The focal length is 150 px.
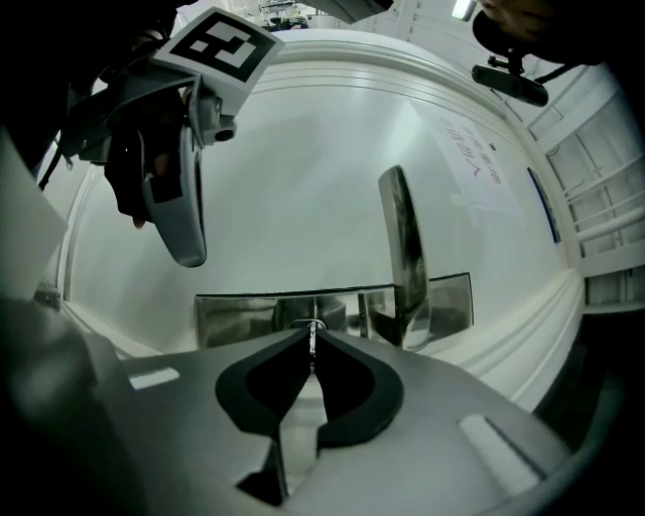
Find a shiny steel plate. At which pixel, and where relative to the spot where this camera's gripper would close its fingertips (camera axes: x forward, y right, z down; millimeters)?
(241,316), offset (29, -72, 10)

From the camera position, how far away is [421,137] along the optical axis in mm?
203

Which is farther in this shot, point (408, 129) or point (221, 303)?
point (408, 129)

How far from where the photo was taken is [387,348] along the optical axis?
0.070m

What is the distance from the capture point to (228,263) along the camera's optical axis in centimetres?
15.7

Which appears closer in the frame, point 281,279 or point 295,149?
point 281,279

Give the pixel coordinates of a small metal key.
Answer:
(312, 347)

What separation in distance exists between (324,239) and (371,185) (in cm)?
9.4

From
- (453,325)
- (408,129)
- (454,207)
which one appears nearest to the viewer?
(453,325)

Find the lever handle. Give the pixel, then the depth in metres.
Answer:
(403, 252), 0.093 metres

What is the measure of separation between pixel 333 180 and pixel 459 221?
188 millimetres

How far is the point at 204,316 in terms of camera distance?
0.137 metres

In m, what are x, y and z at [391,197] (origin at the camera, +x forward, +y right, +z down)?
(0.099, 0.051, -0.041)

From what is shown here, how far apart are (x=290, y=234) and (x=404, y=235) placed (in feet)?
0.376

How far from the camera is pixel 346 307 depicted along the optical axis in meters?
0.138

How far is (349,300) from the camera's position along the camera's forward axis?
0.141 metres

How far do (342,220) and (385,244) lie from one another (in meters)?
0.056

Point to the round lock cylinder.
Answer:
(306, 326)

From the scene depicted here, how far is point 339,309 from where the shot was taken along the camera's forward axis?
0.137 m

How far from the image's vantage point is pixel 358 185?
0.583 ft

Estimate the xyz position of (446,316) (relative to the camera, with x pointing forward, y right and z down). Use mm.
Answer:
(135, 143, 71)
